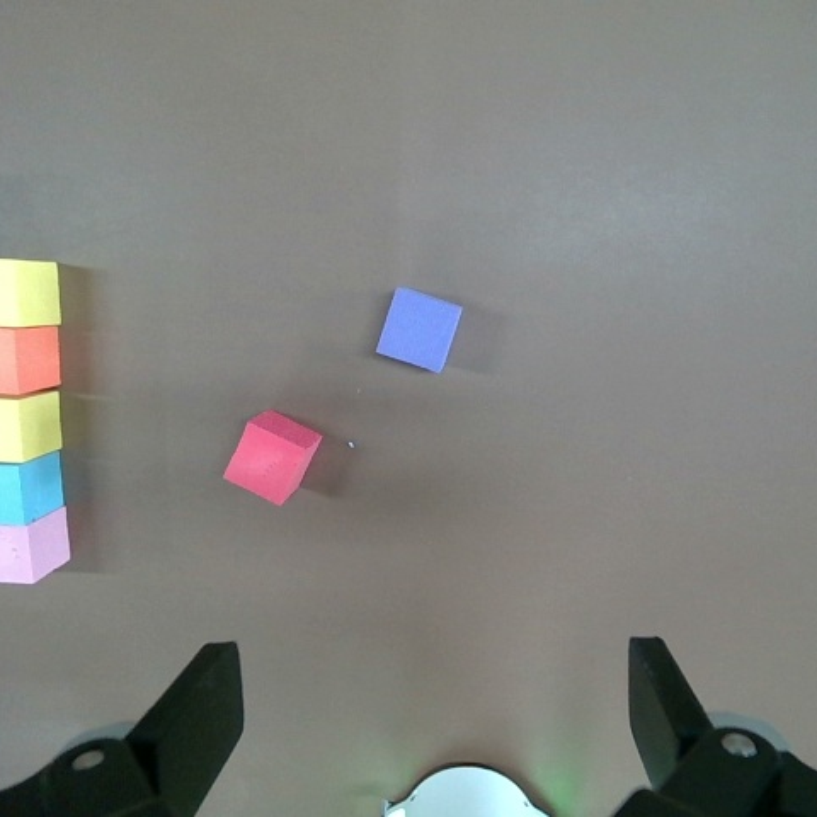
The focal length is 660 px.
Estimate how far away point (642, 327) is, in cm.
63.2
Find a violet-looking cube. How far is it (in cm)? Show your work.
Location: (419, 324)
Edge pixels: (408, 363), (430, 297)
Size in pixels = √((430 − 408)² + (363 − 297)²) = 70 px
Actual size ≈ 6.1 cm
Depth = focal length × actual size ÷ size in pixels = 660 × 6.1 ÷ 70 = 57.5 cm
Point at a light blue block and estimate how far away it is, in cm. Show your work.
Location: (0, 492)
Edge pixels: (8, 463), (15, 524)
Size in pixels = √((15 − 8)² + (524 − 463)²) = 61 px
Actual size ≈ 5.9 cm
Depth = focal length × actual size ÷ size in pixels = 660 × 5.9 ÷ 61 = 63.8 cm
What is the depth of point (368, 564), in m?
0.685
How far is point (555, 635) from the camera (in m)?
0.694
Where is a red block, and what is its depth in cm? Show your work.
Location: (276, 450)
Edge pixels: (255, 492), (291, 419)
Size in pixels = √((291 − 255)² + (492 − 419)²) = 81 px
Actual size ≈ 7.8 cm
Depth = focal length × actual size ÷ size in pixels = 660 × 7.8 ÷ 81 = 63.6 cm
